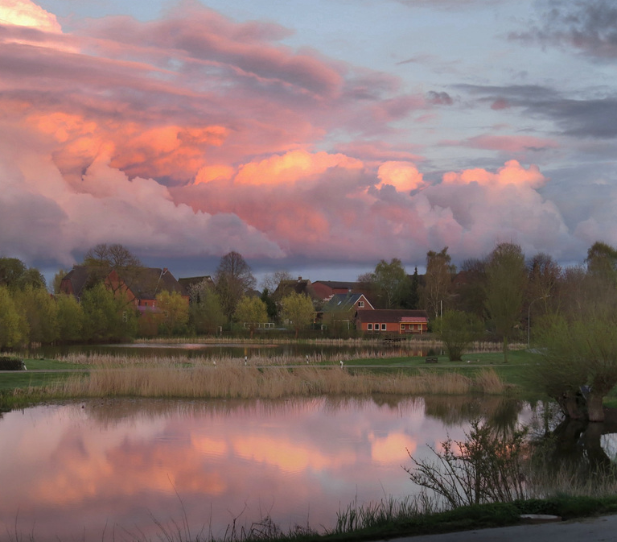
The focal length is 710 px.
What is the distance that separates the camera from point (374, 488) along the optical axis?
1446 centimetres

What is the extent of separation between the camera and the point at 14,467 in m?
16.2

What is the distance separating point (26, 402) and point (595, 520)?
2153 centimetres

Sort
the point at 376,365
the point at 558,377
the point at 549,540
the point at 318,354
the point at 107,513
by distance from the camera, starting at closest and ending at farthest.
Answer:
the point at 549,540 < the point at 107,513 < the point at 558,377 < the point at 376,365 < the point at 318,354

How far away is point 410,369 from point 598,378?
14.1 m

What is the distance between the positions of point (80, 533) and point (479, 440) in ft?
21.3

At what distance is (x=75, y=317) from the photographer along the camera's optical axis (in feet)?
223

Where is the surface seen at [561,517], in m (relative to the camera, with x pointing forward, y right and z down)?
(9.16, 3.24, 3.15)

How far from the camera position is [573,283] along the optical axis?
227 ft

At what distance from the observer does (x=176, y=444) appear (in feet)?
61.9

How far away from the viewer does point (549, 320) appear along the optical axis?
87.3 feet

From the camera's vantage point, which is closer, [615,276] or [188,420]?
[188,420]

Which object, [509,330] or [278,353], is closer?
[509,330]

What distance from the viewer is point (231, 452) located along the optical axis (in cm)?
1807

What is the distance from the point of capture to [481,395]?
2946 cm

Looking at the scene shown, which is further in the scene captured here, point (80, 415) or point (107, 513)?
point (80, 415)

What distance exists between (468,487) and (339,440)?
9.10 metres

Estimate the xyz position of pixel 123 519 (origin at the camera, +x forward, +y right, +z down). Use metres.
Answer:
(12.20, -3.16, 4.25)

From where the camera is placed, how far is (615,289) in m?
54.5

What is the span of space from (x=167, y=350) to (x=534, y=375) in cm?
3950

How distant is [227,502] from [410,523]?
527 cm

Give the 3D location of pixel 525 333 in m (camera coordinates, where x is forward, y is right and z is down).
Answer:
(65.84, 19.97, 5.70)

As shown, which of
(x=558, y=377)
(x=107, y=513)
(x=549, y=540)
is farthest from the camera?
(x=558, y=377)
